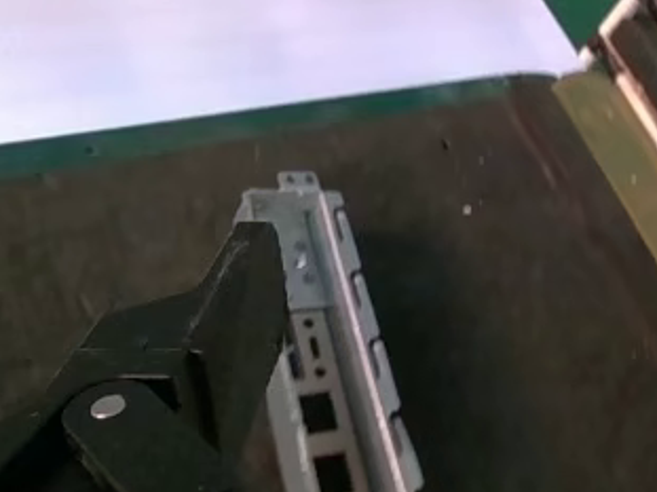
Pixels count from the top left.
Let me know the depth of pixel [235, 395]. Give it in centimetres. Pixel [235, 395] sits about 13.6 centimeters away.
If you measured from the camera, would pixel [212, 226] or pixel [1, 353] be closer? The closer one is pixel [1, 353].
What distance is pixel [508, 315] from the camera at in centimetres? Its depth is about 34.7 centimeters.
